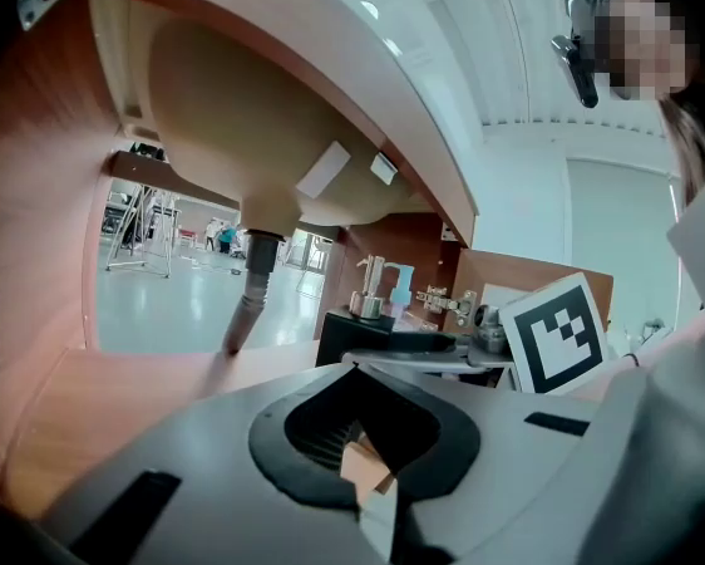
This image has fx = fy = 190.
Input: Give me the depth of the spot at (435, 206). Measure in cm.
Output: approximately 17.9 centimeters
Input: Say the depth of the spot at (281, 98). Measure in cm.
Output: approximately 10.0 centimeters
Input: Estimate the distance from the camera to the spot at (216, 365). Measure in cm.
Output: approximately 21.9 centimeters
Input: Judging by depth only, is the spot at (389, 200) nearer to the viewer than the spot at (466, 318)? True or false?
Output: true
